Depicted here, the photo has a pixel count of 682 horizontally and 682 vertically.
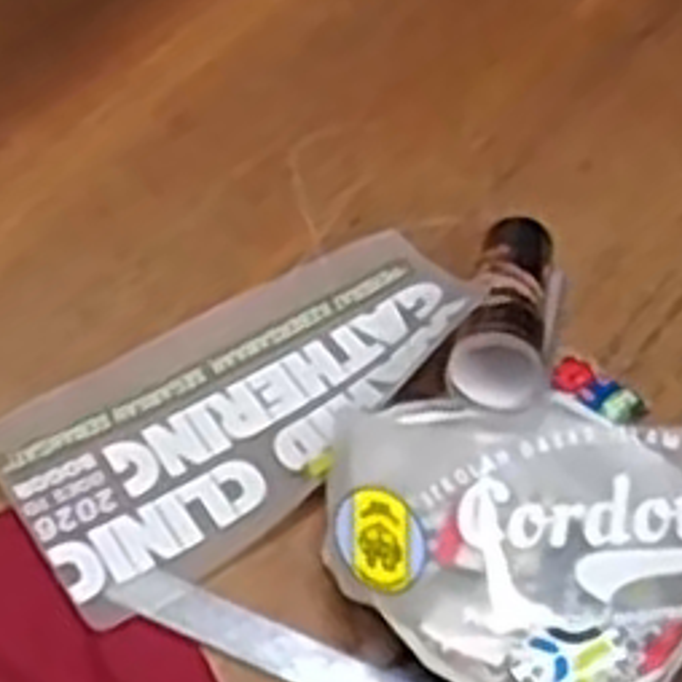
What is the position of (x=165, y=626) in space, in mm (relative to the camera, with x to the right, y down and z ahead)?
(-89, 145, 821)

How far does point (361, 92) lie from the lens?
1022mm

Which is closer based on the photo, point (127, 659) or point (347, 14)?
point (127, 659)

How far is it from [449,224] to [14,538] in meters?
0.328

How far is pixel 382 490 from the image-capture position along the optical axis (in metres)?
0.822

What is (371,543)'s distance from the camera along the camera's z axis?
805 mm

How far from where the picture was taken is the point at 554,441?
2.802 ft

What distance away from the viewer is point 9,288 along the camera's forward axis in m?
0.938

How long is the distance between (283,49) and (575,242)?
0.235m

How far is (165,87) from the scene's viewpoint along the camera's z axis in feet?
3.410

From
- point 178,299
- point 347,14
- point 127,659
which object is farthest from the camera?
point 347,14

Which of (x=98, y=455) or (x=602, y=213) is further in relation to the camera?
(x=602, y=213)

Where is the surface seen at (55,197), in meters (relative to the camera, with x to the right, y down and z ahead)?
(-0.175, -0.088, 0.973)

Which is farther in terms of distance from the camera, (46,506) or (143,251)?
(143,251)

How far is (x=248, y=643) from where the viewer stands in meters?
0.817

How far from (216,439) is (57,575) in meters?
0.116

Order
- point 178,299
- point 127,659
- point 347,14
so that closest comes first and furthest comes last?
point 127,659, point 178,299, point 347,14

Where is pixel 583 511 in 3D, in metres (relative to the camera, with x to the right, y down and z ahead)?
(0.127, 0.089, 0.833)

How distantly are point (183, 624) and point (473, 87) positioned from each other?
40.6 centimetres

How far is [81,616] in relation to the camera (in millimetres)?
818

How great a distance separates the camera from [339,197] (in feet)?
3.242

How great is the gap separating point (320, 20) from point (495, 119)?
13.7 cm

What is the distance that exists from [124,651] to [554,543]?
225 millimetres
